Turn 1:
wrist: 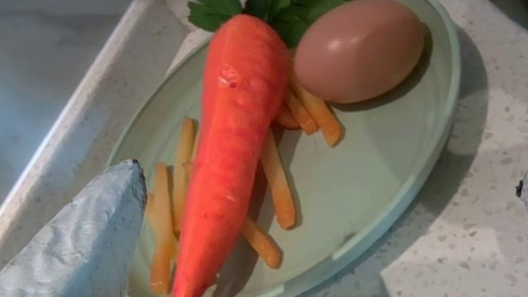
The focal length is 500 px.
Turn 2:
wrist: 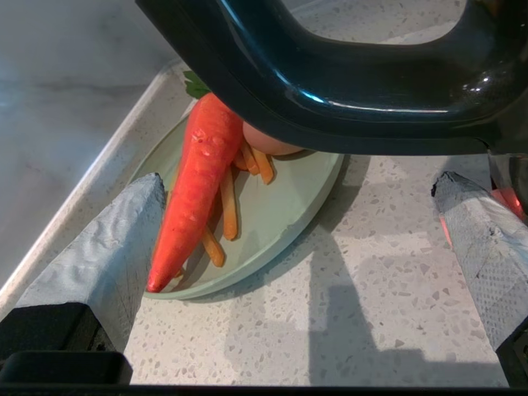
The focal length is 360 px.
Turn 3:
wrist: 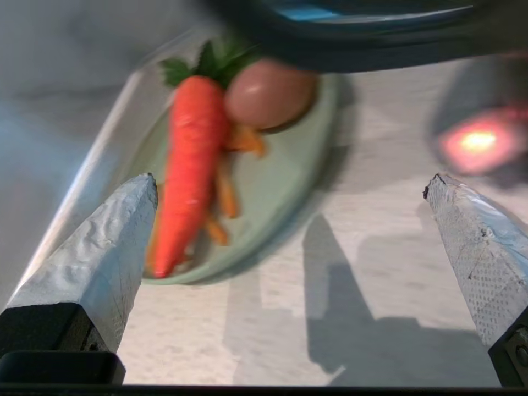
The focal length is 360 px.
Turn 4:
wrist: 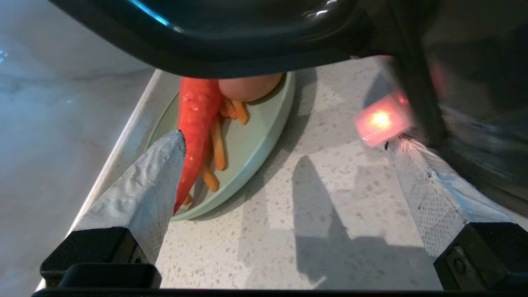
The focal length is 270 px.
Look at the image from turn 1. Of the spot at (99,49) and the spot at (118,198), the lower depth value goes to the spot at (118,198).
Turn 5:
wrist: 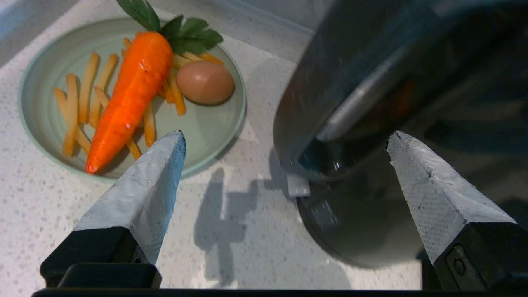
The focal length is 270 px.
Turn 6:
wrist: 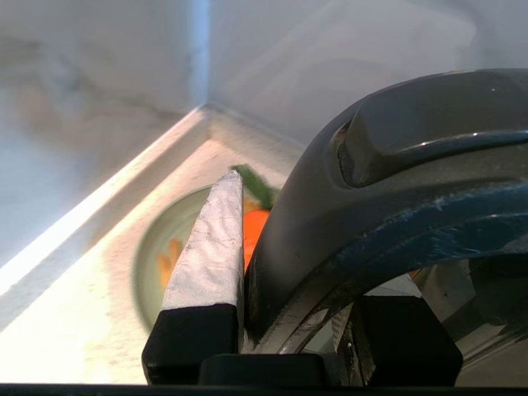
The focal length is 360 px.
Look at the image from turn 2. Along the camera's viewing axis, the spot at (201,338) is 0.206 m out.
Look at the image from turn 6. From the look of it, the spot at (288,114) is 0.408 m from the camera.
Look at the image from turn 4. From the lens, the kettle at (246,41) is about 0.065 m away.
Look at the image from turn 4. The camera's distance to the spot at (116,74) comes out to 0.360 m.
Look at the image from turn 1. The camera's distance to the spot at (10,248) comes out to 0.293 m.
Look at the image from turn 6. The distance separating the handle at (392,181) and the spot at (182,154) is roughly 0.391 m.
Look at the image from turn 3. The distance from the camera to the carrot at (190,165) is 0.234 m.
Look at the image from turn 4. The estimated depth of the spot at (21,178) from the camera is 0.272 m.
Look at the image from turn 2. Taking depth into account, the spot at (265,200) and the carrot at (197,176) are 0.048 m apart.
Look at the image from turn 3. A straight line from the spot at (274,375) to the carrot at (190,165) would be 0.136 m long.
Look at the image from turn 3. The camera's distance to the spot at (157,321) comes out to 0.232 m.
